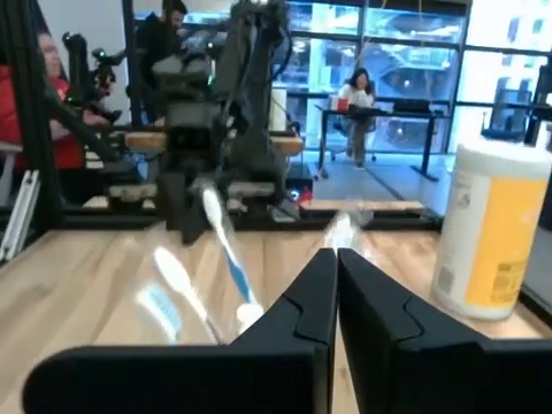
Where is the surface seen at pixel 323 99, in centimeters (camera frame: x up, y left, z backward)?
(123.2, -55.2, -425.0)

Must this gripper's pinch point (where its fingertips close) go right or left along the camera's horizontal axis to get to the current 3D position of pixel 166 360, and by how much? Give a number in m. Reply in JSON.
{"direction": "left", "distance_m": 0.030}

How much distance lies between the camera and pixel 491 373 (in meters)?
0.03

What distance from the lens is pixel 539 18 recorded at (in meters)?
4.19

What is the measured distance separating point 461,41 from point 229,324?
495.0cm

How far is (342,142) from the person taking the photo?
436.7cm

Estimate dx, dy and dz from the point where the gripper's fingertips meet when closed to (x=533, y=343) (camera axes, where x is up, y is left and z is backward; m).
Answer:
(0.004, -0.005, 0.074)

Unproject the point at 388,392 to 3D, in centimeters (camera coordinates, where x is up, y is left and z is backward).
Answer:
(-3.2, -1.9, -6.3)

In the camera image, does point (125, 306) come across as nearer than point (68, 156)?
Yes

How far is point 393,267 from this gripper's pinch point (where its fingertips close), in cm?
51.2

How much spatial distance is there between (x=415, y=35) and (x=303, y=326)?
497.7 centimetres

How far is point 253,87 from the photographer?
25.01 inches

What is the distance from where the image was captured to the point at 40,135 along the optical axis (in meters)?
0.63

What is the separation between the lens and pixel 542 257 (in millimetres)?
2467

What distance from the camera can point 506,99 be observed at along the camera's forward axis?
4.39 meters

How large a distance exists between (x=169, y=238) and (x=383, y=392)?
2.087 feet

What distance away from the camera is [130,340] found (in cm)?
41.8

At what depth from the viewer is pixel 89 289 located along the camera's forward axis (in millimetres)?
514

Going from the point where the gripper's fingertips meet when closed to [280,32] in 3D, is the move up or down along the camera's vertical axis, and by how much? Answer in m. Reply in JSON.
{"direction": "up", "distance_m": 0.313}

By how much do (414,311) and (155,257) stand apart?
1.895 ft

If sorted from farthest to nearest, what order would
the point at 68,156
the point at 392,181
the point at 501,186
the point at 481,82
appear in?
the point at 481,82 > the point at 392,181 > the point at 68,156 > the point at 501,186

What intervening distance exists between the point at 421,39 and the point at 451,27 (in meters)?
0.39

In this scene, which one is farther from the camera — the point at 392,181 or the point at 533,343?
the point at 392,181

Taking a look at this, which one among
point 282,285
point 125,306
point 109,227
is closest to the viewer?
point 125,306

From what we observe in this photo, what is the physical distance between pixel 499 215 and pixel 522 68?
5.11m

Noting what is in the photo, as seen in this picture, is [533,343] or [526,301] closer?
[533,343]

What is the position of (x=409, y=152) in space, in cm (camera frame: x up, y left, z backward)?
(68.1, -167.1, -453.5)
